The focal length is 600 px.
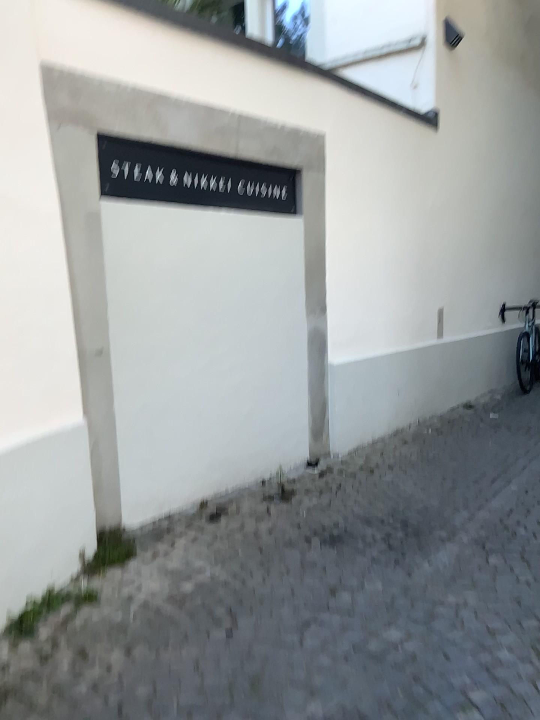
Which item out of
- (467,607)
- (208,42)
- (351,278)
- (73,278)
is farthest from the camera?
(351,278)

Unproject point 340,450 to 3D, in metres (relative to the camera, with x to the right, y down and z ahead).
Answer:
(0.50, 0.68, 4.18)

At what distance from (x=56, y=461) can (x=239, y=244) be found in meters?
1.61

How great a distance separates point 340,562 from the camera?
2564mm

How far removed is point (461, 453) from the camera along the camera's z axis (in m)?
4.14

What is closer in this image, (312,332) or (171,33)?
(171,33)

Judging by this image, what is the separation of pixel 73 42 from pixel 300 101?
158 centimetres

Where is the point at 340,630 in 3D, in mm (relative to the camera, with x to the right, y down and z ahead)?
(247, 960, 2076)

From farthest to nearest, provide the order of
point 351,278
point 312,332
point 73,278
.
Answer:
1. point 351,278
2. point 312,332
3. point 73,278

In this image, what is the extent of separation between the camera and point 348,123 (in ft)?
13.6

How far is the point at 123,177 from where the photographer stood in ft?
9.26

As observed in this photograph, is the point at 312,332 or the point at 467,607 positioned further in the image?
the point at 312,332

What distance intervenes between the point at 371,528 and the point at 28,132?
230 cm

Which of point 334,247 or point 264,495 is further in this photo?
point 334,247

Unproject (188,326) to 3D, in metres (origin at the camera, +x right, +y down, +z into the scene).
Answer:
(-0.42, -0.14, 3.17)

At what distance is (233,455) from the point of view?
348 centimetres

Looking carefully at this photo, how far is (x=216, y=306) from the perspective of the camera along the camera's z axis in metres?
3.31

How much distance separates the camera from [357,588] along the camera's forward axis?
7.73 feet

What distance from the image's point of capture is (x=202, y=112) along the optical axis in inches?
124

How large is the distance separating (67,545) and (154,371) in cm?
93

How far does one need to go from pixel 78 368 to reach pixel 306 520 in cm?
132

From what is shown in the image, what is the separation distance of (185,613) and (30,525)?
2.17ft

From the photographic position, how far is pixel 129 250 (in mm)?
2871
